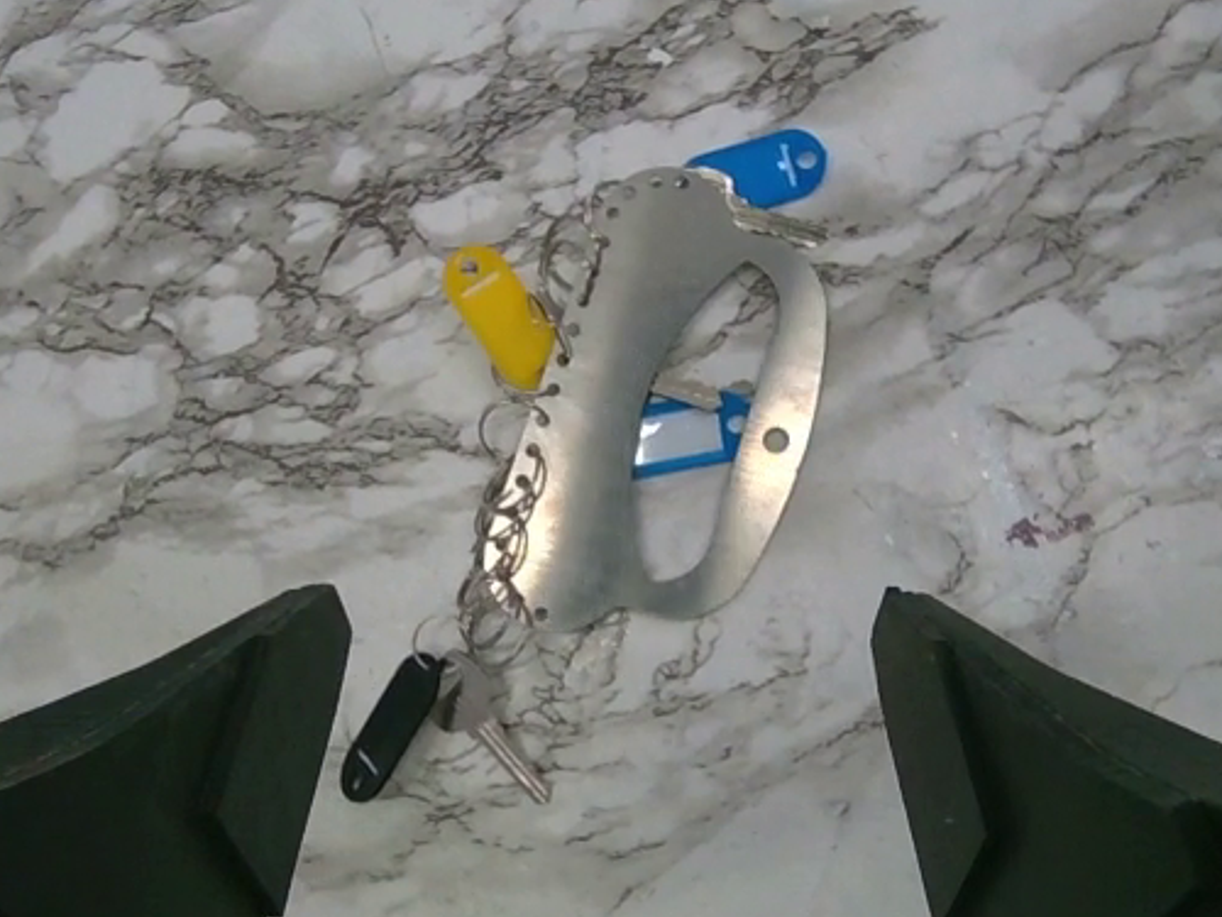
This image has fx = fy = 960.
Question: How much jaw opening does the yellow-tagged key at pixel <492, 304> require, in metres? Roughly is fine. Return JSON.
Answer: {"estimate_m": 0.02}

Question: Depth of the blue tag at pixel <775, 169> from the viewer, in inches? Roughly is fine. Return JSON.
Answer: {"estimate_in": 12}

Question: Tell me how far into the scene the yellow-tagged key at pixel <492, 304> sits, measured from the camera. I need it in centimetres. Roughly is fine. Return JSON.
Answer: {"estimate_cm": 29}

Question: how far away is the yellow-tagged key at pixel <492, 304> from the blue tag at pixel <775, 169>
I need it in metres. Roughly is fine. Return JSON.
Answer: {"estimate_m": 0.10}

